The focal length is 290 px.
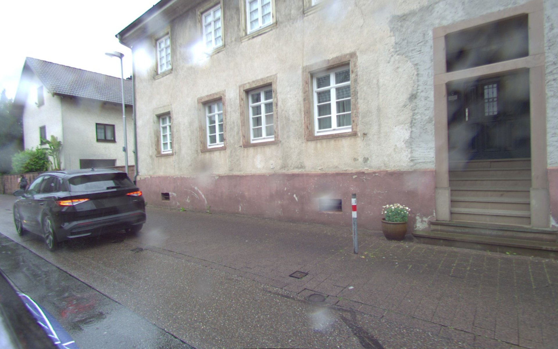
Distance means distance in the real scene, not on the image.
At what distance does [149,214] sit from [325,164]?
3.98m

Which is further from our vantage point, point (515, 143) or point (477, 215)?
point (515, 143)

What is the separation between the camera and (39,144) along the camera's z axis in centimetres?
2162

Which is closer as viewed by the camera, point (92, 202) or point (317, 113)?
point (92, 202)

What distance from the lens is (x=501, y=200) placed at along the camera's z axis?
4990mm

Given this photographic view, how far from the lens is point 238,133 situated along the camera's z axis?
8.32 metres

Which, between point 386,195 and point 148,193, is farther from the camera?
point 148,193

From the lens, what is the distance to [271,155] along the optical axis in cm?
756

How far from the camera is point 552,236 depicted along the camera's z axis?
4176mm

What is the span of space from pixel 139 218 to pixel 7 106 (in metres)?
27.0

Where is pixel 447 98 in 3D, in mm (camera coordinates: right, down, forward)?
(3013, -1278, 5053)

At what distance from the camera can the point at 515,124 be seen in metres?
5.93

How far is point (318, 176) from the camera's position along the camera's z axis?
261 inches

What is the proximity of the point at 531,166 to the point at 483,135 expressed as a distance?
112 centimetres

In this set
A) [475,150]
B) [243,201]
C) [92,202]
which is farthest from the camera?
[243,201]

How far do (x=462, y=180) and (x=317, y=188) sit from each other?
292 cm

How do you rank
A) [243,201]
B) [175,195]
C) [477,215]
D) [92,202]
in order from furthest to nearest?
1. [175,195]
2. [243,201]
3. [92,202]
4. [477,215]

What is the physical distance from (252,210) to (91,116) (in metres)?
18.2

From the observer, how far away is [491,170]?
5.79m

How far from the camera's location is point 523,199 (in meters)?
4.80

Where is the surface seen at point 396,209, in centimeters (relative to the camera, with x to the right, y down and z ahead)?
(220, 64, 526)

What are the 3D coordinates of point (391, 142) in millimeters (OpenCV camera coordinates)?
(2265, -587, 5648)

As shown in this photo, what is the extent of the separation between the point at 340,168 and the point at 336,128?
3.04 ft
